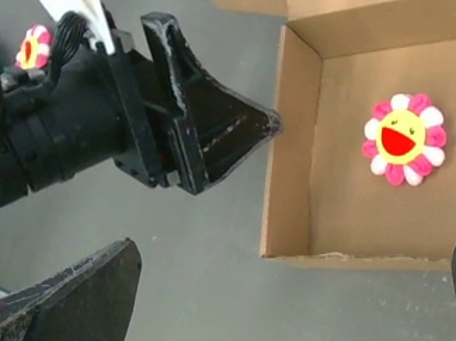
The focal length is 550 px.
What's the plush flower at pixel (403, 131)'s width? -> 6.2 cm
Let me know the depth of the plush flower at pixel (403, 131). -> Depth: 40.1 cm.
